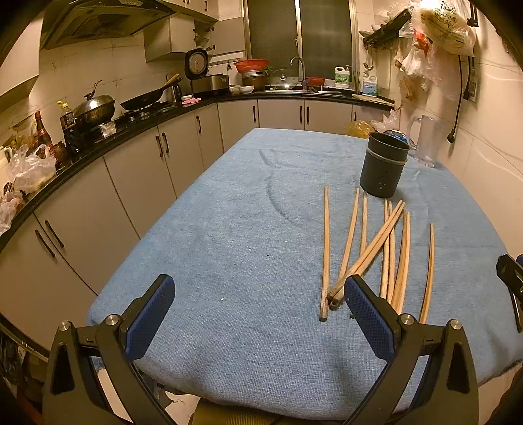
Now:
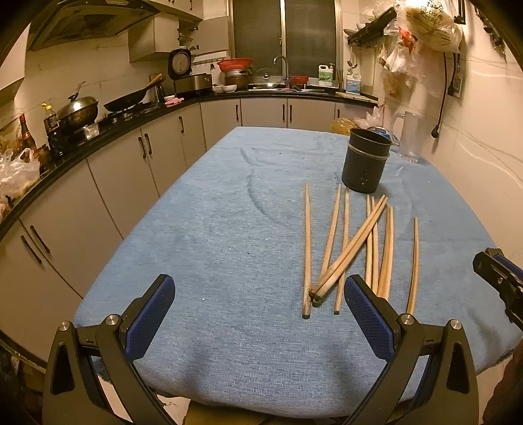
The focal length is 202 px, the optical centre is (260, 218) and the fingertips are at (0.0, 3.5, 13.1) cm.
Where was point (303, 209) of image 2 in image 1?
[322, 212]
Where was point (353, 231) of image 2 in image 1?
[371, 235]
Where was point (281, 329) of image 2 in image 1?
[299, 331]
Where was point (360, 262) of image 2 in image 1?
[377, 266]
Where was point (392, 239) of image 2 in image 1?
[408, 244]
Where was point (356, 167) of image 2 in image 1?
[374, 171]
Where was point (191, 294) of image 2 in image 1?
[209, 294]
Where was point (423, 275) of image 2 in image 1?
[437, 281]
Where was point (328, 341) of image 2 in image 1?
[344, 344]
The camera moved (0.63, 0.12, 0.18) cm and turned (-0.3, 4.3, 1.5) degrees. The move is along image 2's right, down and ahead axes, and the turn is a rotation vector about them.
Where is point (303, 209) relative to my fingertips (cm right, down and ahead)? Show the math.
Match in image 1: (322, 212)
Lens distortion: small
With the camera's turn undone = (322, 212) rotated by (0.3, -4.3, -1.5) degrees = (306, 210)
Parallax in x = 306 - 303 = 3 px, too small to triangulate
Depth by eye ≈ 29.4 cm
Right of the camera ≈ 6.4 cm
Down from the camera ≈ -1.4 cm
Offset = (right, down, depth) - fingertips = (6.4, -1.4, 29.4) - (0.0, 3.5, 13.1) = (6.4, -4.9, 16.3) cm
If I closed now, would that point be between the fingertips? no
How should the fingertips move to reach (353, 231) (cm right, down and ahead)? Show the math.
Match in image 1: (371, 235)
Lens distortion: too large to triangulate
Depth by eye ≈ 25.3 cm
Right of the camera ≈ 12.8 cm
Down from the camera ≈ 1.8 cm
Offset = (right, down, depth) - fingertips = (12.8, 1.8, 25.3) - (0.0, 3.5, 13.1) = (12.8, -1.7, 12.2) cm
If I closed now, would that point be between the fingertips? no
